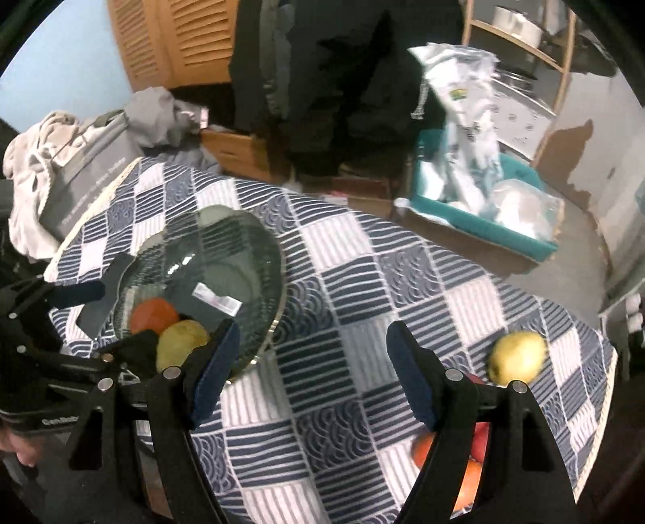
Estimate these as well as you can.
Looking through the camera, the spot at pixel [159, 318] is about 24.3 cm away.
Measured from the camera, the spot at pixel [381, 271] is 29.1 cm away.
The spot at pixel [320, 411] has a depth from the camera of 21.5 cm.
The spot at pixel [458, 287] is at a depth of 27.6 cm.
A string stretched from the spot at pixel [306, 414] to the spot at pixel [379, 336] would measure 11.4 cm.
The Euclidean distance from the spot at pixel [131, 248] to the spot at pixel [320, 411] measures 39.7 cm.
